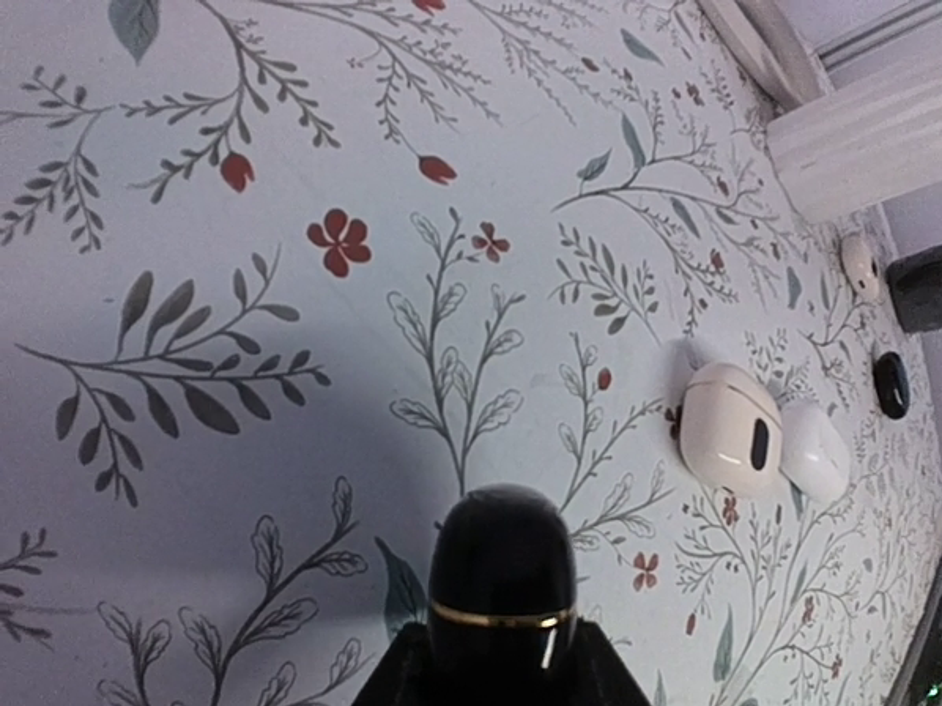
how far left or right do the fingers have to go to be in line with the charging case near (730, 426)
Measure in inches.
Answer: It's 3.1 inches to the right.
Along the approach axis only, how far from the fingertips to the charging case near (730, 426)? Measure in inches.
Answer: Roughly 3.3 inches.
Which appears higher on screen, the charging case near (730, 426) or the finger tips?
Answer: The charging case near (730, 426) is higher in the 2D image.
